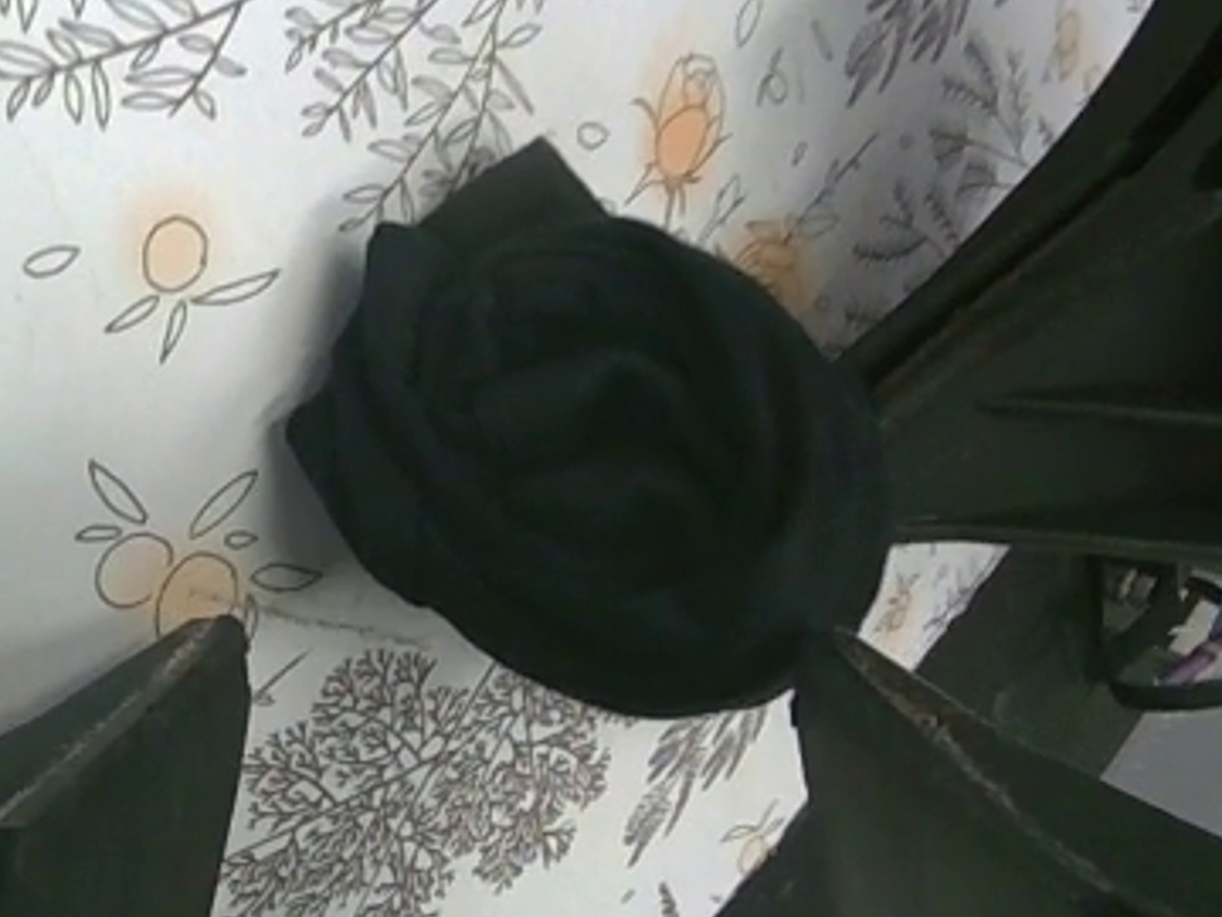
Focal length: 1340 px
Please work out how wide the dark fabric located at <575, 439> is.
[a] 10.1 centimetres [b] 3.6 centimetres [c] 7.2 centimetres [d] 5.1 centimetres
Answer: c
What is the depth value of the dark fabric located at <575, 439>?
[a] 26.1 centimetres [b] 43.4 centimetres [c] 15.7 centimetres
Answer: c
